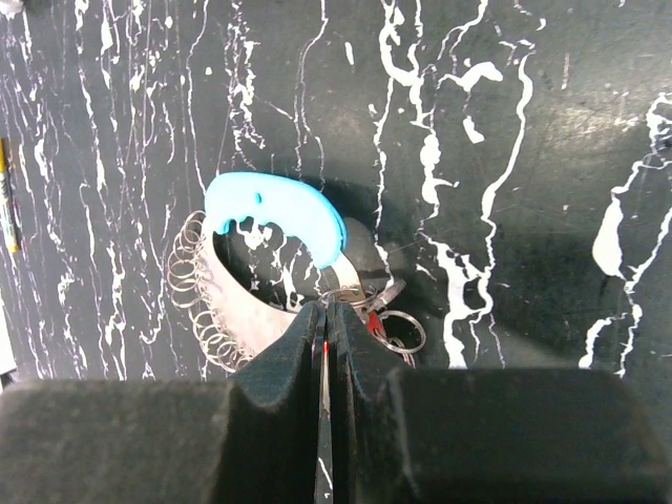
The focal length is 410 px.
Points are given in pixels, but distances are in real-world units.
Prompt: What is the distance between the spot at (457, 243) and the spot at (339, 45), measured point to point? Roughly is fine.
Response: 11 centimeters

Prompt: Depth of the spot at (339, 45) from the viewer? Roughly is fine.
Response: 19 centimeters

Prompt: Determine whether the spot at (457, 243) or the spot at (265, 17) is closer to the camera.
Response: the spot at (457, 243)

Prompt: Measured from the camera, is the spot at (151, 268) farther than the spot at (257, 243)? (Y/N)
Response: Y

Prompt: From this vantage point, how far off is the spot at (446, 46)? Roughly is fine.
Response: 16 centimeters

